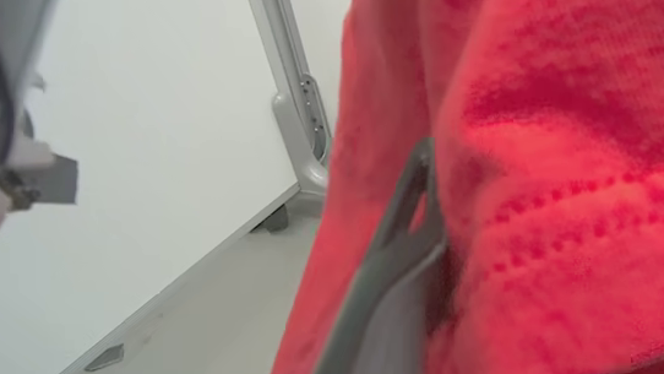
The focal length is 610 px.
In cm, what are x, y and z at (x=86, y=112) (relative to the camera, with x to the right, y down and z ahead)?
(-30.8, -9.7, 81.1)

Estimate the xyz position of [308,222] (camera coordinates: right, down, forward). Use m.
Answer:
(-0.041, 0.065, 1.158)

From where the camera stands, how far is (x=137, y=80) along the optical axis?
84.9cm

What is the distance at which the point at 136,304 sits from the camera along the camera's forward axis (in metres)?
0.919

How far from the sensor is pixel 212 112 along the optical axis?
3.109 feet

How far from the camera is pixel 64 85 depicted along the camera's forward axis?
2.571ft

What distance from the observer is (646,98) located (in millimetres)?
67

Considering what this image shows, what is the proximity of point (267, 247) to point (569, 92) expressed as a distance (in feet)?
3.524

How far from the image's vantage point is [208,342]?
957mm

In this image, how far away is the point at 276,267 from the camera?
3.484 ft

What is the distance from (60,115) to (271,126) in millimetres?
339

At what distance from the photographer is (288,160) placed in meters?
1.082

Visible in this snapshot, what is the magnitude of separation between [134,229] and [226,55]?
283 mm

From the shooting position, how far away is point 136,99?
2.806 feet

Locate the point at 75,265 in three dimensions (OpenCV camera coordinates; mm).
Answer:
(-322, 96, 842)
